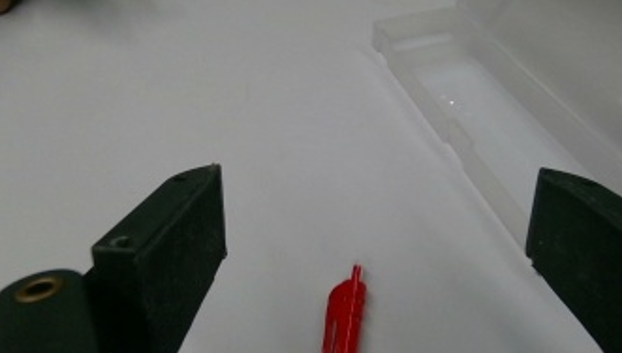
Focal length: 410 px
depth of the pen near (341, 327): 17.4 cm
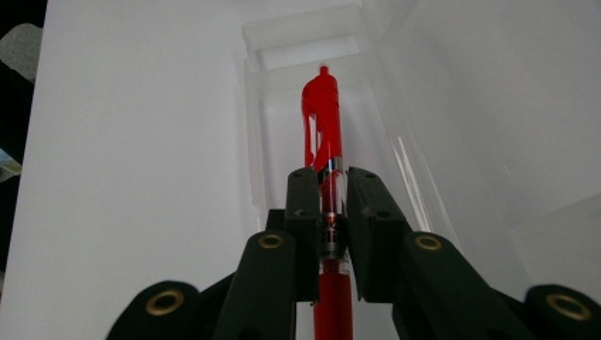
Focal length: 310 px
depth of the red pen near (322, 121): 11.7 cm
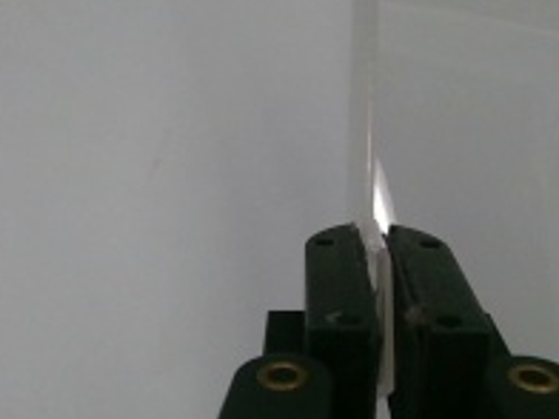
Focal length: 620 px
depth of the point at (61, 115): 20.6 cm
